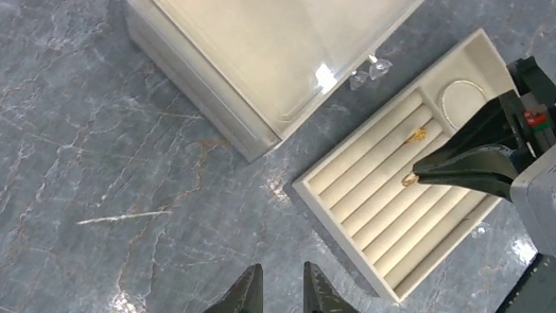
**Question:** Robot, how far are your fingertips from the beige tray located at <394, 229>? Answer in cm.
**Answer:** Estimated at 23.6 centimeters.

